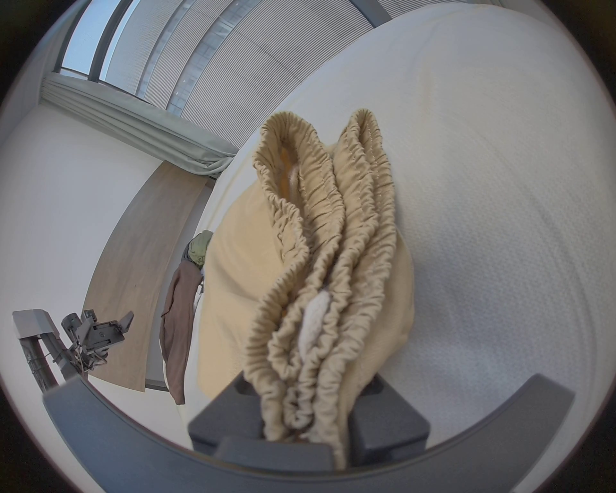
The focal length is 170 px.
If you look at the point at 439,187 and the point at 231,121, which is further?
the point at 231,121

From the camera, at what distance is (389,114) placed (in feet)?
0.36

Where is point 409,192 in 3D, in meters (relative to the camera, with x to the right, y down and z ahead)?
(0.056, -0.030, 0.080)

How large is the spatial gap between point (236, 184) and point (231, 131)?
0.94 m

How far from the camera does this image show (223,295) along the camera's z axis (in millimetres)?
129

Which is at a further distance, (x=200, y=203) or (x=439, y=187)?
(x=200, y=203)

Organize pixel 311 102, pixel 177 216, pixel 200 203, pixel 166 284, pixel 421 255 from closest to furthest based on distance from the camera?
1. pixel 421 255
2. pixel 311 102
3. pixel 166 284
4. pixel 177 216
5. pixel 200 203

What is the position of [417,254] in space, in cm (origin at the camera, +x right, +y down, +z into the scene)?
(5.1, 0.3, 6.8)

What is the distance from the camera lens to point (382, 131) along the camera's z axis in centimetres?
10.7

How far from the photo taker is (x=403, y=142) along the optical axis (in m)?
0.09

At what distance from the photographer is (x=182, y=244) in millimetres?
867

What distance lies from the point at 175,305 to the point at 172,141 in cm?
114.1

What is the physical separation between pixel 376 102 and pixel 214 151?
1261mm

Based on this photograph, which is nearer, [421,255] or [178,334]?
[421,255]

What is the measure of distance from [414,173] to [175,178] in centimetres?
140.0

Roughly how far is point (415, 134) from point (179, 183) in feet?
4.50

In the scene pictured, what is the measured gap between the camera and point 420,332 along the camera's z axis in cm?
5.6

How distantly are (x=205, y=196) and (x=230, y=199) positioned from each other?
0.88 metres

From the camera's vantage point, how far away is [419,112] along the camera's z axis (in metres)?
0.09

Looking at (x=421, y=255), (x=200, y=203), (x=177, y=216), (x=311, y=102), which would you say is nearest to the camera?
(x=421, y=255)

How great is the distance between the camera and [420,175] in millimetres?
77

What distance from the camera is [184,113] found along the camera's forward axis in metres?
0.80

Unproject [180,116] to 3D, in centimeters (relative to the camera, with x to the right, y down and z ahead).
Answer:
(-87.9, -90.3, 78.0)
